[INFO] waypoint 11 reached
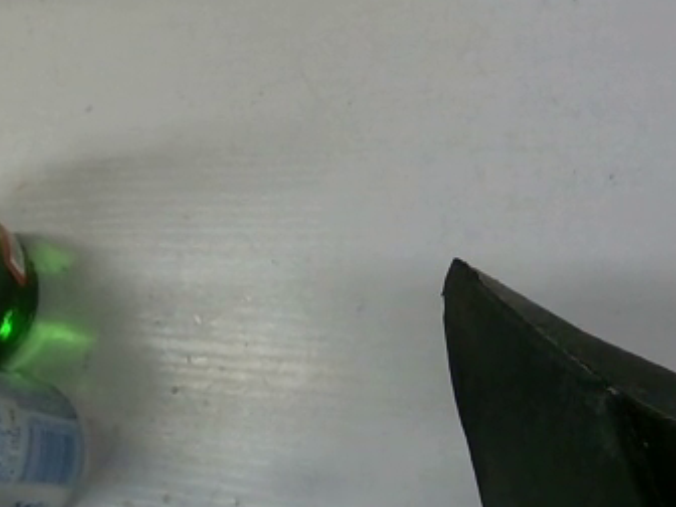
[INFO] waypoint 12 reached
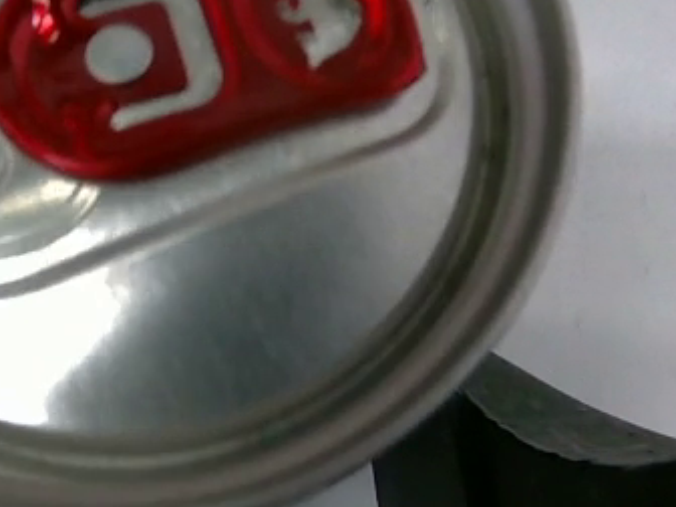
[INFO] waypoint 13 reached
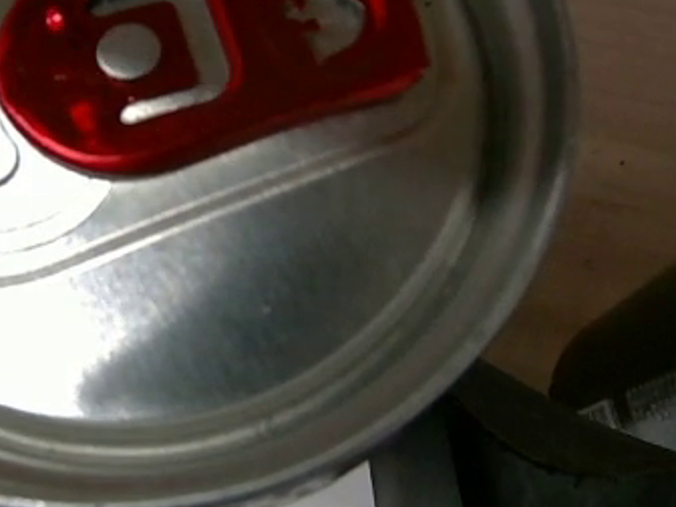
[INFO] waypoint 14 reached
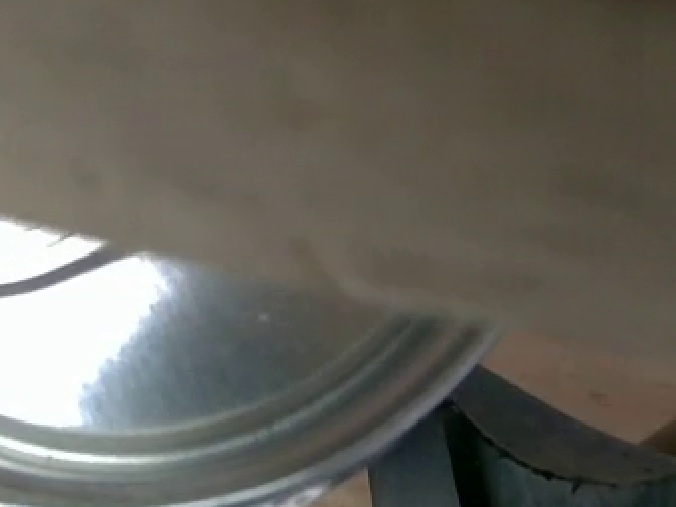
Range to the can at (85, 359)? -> 0.069m
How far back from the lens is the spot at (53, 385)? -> 0.069m
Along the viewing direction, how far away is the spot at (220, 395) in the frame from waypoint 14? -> 0.071m
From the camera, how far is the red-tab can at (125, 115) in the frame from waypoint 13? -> 0.069m
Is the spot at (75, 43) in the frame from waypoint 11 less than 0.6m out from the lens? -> yes
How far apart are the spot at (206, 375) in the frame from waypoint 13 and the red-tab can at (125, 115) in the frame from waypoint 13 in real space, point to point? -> 0.024m
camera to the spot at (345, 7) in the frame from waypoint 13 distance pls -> 0.075m
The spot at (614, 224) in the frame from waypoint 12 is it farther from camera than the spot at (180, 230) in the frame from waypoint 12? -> yes
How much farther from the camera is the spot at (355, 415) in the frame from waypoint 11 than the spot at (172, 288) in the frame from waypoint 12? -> 0.190m
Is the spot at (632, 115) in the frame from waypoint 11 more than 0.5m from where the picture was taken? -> no
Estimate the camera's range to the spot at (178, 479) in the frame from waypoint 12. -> 0.071m
